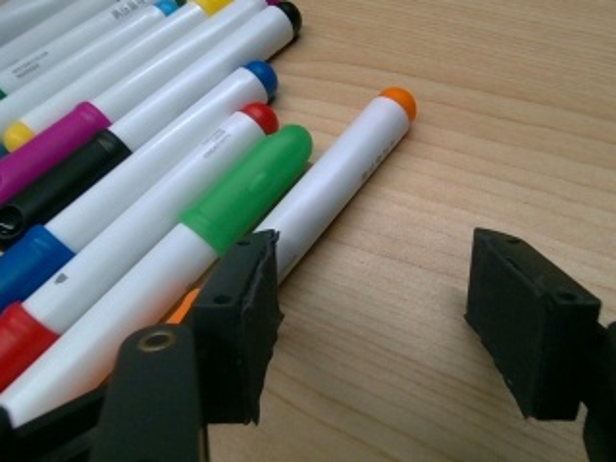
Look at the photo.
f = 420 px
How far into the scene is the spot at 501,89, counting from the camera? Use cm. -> Roughly 14.6 cm from the viewpoint.
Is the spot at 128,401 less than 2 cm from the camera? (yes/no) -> No
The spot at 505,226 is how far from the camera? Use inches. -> Approximately 4.7 in.
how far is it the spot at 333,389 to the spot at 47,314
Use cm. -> Around 7.4 cm, point to point.
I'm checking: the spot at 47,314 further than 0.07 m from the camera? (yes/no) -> Yes
